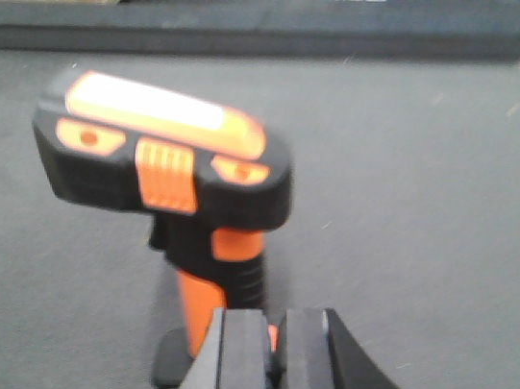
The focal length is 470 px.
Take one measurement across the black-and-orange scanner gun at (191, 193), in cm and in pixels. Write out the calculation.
Real size ≈ 12.6 cm
Edge pixels: (88, 71), (264, 280)
Apparent size = √((264 - 88)² + (280 - 71)²) = 273 px
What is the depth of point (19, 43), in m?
0.789
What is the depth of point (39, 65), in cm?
74.7
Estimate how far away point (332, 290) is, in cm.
35.2
